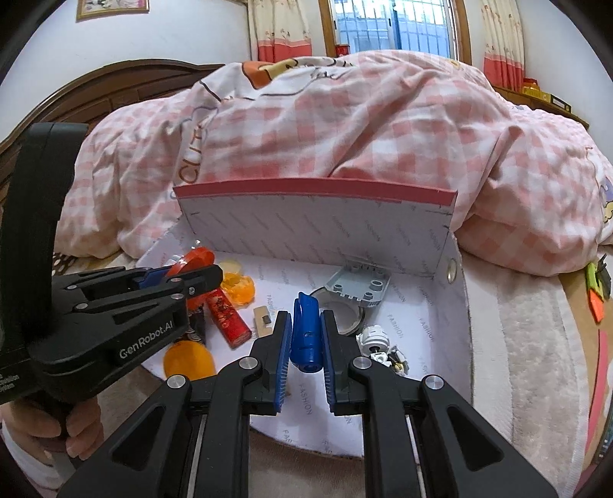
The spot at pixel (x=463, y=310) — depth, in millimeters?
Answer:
119 mm.
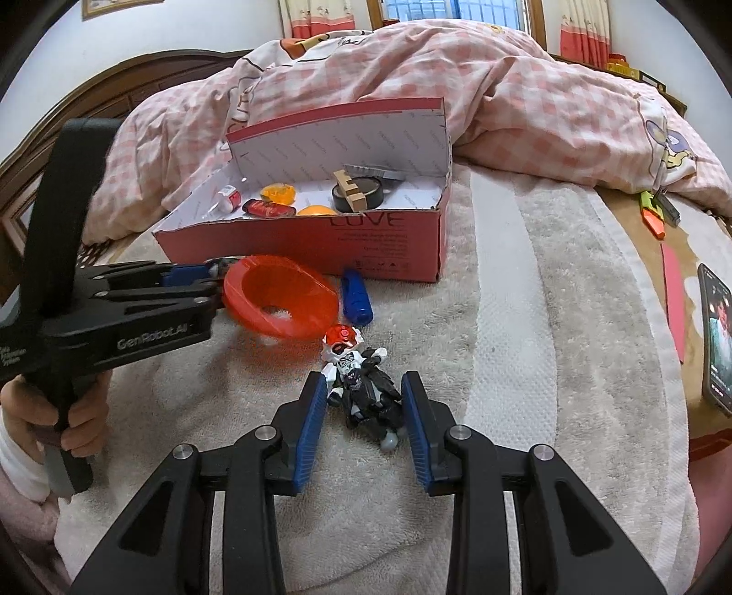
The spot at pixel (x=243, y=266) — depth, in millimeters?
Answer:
154 mm.
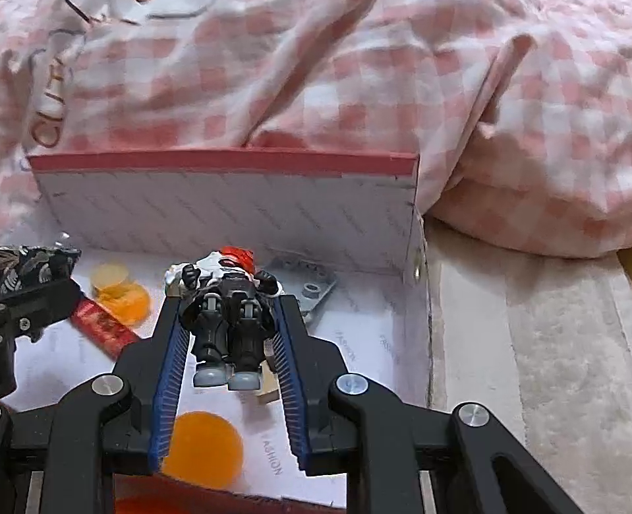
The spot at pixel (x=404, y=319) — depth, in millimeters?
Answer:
241 mm.
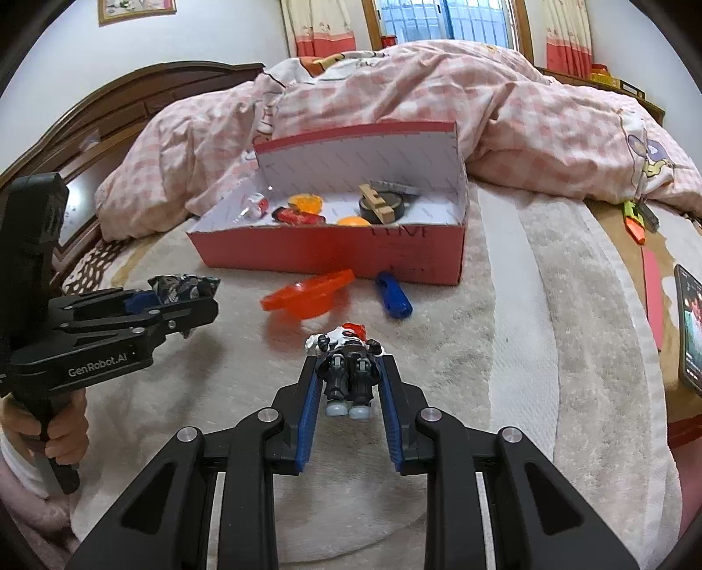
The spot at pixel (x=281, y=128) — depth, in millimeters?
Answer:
331 mm.
